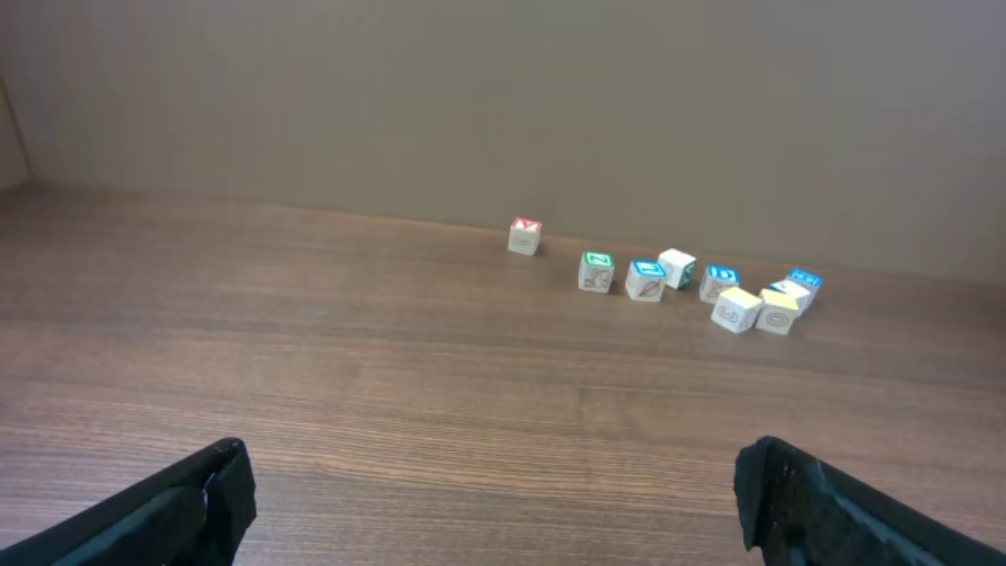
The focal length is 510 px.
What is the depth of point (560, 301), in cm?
49.3
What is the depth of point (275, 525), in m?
0.259
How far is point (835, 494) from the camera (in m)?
0.071
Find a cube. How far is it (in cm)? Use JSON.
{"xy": [739, 305], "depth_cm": 47.3}
